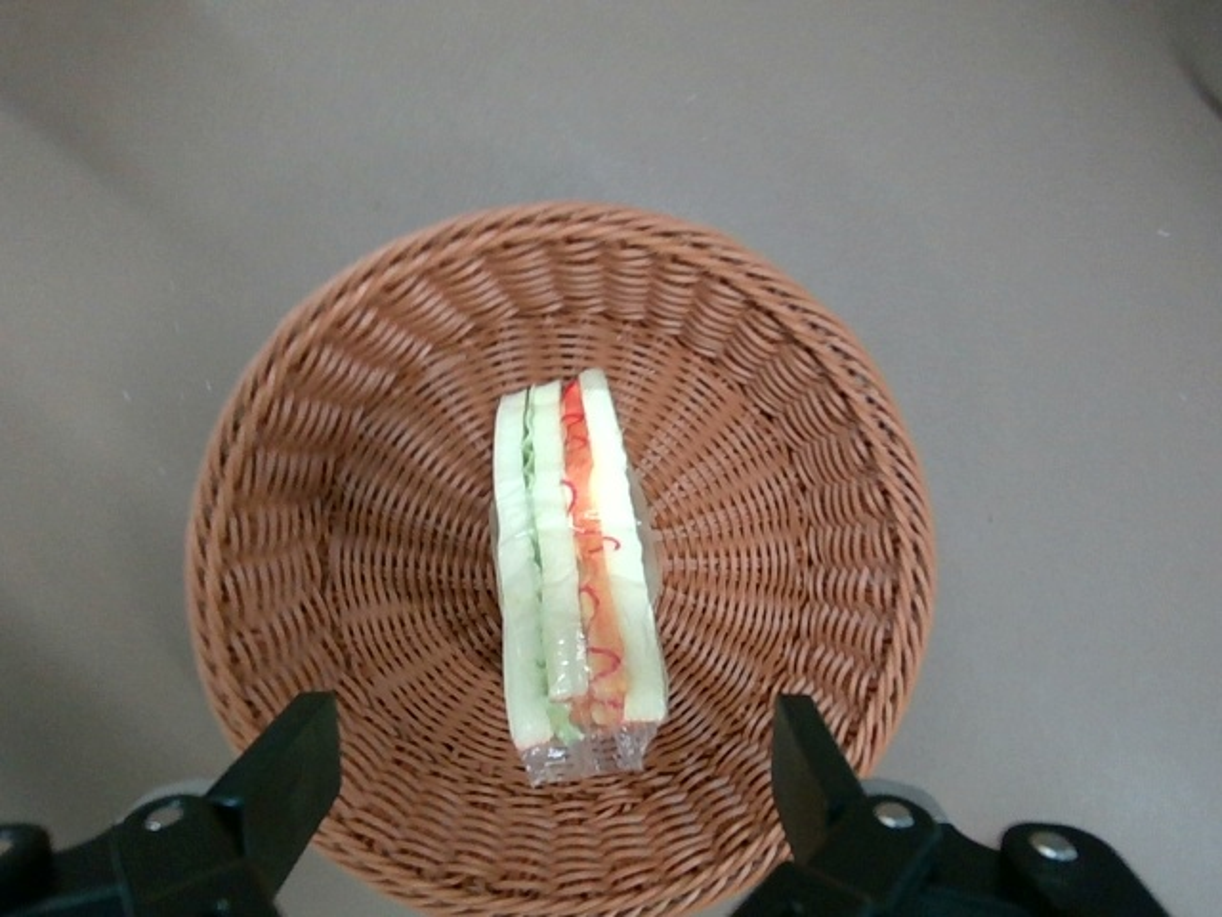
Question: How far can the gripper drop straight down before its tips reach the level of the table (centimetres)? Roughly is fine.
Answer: 18 cm

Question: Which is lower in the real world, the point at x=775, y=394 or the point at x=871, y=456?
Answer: The point at x=775, y=394

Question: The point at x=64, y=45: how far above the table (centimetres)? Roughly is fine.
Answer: 0 cm

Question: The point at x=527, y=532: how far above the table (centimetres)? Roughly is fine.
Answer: 9 cm

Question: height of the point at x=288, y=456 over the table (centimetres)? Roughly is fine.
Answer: 3 cm

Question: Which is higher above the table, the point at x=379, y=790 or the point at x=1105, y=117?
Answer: The point at x=379, y=790

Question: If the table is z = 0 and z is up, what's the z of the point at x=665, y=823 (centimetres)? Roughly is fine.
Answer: 3 cm

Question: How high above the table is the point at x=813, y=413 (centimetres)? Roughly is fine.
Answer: 4 cm

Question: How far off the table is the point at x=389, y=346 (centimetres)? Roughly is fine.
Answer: 3 cm

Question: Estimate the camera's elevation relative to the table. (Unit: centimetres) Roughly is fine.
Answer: 34 cm

